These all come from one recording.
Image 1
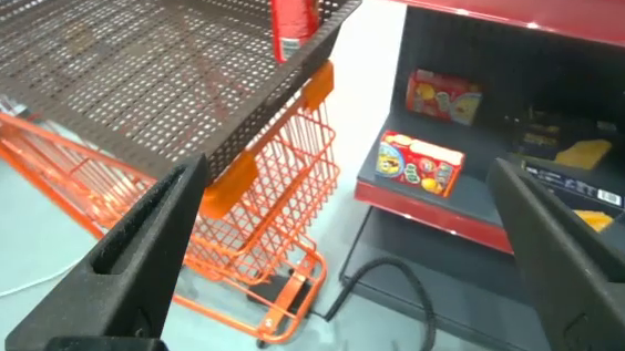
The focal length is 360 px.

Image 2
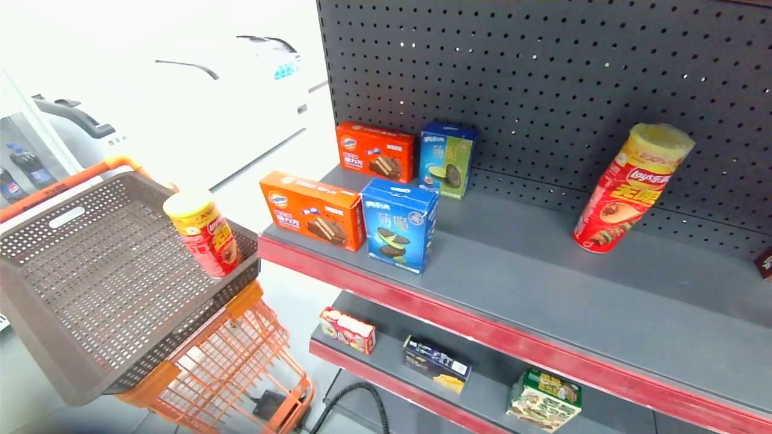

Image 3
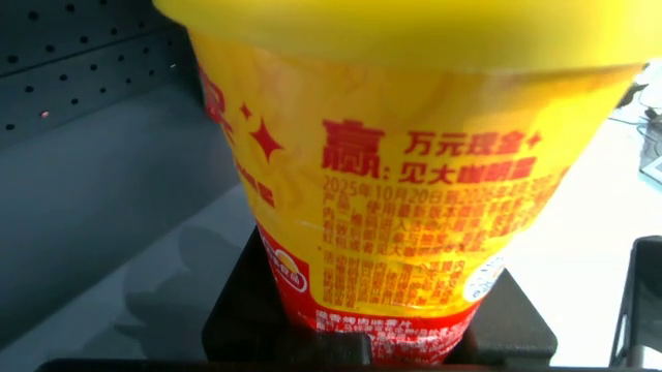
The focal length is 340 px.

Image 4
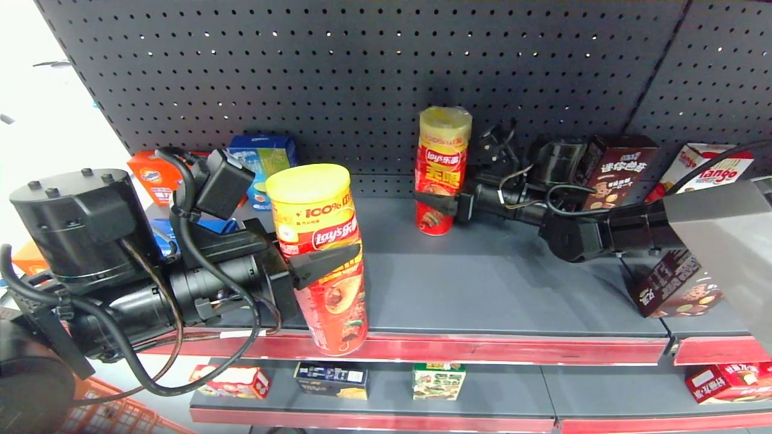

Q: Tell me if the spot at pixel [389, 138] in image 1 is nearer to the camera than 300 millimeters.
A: no
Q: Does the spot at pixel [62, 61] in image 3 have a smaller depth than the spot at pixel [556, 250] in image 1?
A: no
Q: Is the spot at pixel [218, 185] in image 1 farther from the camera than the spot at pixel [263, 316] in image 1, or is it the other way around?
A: spot at pixel [263, 316] in image 1
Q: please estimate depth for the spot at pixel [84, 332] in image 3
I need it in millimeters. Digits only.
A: 195
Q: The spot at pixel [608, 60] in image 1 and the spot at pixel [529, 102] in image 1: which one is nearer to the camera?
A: spot at pixel [608, 60] in image 1
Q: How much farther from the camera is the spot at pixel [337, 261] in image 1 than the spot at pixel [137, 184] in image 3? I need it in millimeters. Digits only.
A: 801
